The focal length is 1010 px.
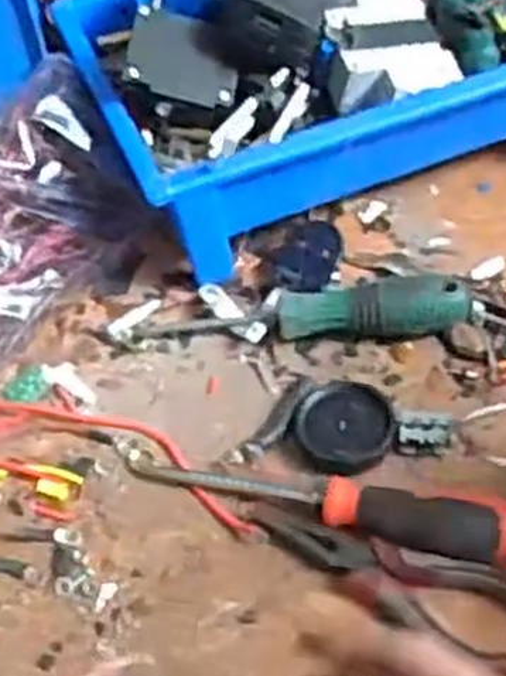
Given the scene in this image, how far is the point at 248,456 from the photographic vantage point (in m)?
0.541

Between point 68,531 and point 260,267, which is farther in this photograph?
point 260,267

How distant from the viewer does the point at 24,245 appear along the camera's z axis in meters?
0.610

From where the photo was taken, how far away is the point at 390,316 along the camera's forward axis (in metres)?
0.568

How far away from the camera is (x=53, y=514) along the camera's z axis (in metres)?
0.537

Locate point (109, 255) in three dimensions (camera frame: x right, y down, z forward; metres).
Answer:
(-0.088, -0.051, 0.647)

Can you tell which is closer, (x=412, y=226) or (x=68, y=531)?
(x=68, y=531)

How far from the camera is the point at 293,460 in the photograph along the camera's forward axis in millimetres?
534

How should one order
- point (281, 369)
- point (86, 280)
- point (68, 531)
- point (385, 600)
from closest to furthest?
point (385, 600) < point (68, 531) < point (281, 369) < point (86, 280)

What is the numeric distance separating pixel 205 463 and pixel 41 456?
0.090 meters

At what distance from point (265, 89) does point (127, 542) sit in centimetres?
27.2

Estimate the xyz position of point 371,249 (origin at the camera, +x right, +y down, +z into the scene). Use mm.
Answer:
(74, -55, 637)

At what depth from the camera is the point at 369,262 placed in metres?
0.630

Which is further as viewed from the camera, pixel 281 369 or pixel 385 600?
pixel 281 369

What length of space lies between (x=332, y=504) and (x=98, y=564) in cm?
12.3

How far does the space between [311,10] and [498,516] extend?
30.3 centimetres

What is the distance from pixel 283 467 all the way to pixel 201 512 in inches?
1.93

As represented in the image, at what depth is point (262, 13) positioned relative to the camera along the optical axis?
0.574 metres

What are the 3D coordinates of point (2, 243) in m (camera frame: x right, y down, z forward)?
(-0.142, -0.052, 0.599)

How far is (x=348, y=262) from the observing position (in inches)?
24.84

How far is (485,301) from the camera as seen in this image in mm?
589

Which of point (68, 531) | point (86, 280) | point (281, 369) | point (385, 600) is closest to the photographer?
point (385, 600)
